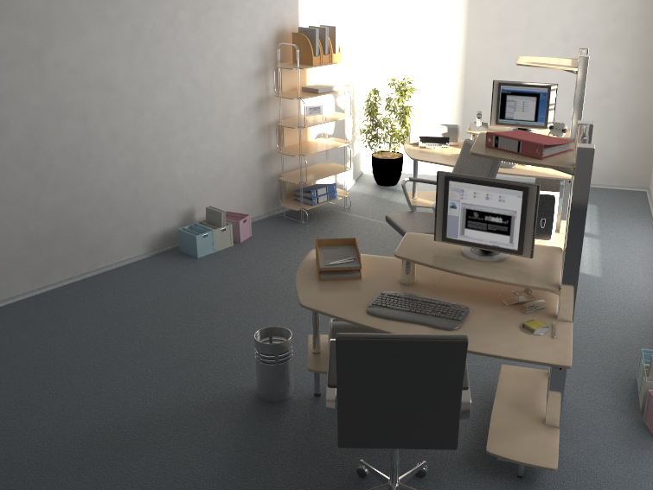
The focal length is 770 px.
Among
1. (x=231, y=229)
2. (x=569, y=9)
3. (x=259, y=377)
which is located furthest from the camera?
(x=569, y=9)

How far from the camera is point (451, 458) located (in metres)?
3.78

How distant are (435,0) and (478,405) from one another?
4.85 metres

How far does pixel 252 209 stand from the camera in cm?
700

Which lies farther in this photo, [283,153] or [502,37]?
[502,37]

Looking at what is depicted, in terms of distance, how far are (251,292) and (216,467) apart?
201 centimetres

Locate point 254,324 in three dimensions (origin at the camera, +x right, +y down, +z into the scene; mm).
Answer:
(-480, 534, 5149)

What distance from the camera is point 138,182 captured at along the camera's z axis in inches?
239

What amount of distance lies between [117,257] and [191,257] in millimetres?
575

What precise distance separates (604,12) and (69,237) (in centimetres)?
527

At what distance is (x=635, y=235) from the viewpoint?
21.6ft

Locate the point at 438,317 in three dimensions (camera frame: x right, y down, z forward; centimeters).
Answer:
(52, 34, 358)

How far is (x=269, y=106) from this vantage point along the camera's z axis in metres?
6.84

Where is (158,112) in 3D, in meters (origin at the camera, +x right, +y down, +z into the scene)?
(-1.30, -1.03, 6.03)

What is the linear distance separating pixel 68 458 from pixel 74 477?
0.54ft

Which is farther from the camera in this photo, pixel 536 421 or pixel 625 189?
pixel 625 189

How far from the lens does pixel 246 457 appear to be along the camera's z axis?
3.82 meters

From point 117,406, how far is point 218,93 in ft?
9.97

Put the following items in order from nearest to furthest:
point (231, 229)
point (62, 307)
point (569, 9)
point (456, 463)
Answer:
1. point (456, 463)
2. point (62, 307)
3. point (231, 229)
4. point (569, 9)

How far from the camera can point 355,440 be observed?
121 inches

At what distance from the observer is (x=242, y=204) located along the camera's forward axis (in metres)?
6.90

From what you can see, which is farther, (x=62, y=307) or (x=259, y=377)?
(x=62, y=307)

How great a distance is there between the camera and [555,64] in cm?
596
